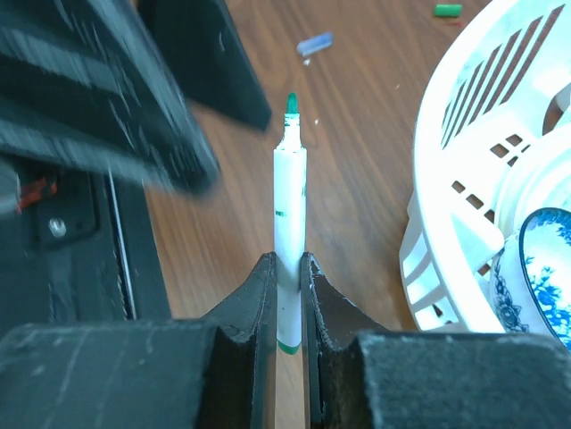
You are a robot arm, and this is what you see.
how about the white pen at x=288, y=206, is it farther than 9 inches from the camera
Nope
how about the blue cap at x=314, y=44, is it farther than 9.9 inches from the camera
Yep
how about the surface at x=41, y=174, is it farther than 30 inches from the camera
Nope
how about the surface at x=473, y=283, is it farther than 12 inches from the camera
Nope
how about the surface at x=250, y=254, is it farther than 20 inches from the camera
Nope
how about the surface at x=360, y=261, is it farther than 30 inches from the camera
Nope
